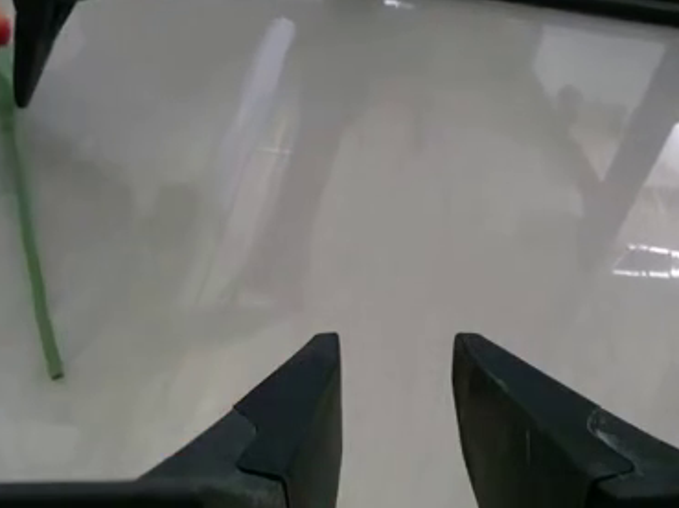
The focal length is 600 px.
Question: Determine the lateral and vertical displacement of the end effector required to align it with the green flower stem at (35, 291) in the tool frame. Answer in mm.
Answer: Left: 145 mm, down: 46 mm

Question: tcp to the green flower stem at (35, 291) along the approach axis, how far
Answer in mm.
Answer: 142 mm

